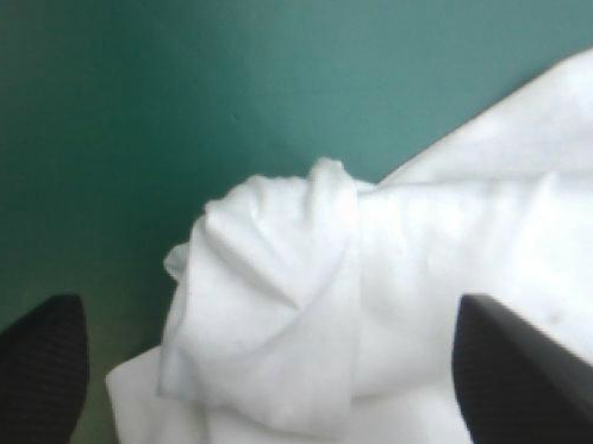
### Find the distance between the spot at pixel [144, 294] and the spot at pixel [469, 363]. Report lengths in millimetres.
It's about 105 mm.

### Find the distance between the spot at pixel [98, 279] and the spot at pixel [207, 27]. Report lengths in millimetres.
It's about 85 mm.

### Find the distance between the spot at pixel [261, 69] and the spot at pixel [444, 19]. Report lengths in millimetres.
It's about 57 mm.

### From the camera, how far is the spot at pixel [261, 69]? Report lengths in millimetres.
The spot at pixel [261, 69] sits about 178 mm away.

### Distance of the spot at pixel [410, 169] from the lens? Report lengths in millimetres.
That's 177 mm.

### Is the distance from the camera to the spot at pixel [469, 363] smaller than the distance from the camera to the spot at pixel [207, 27]? True or false?
True.

### Are the camera and the spot at pixel [144, 294] separated by more than 100 mm? True or false?
True.

### Could you estimate how far the spot at pixel [444, 19] is from the camera? Report lengths in millimetres.
Roughly 176 mm.

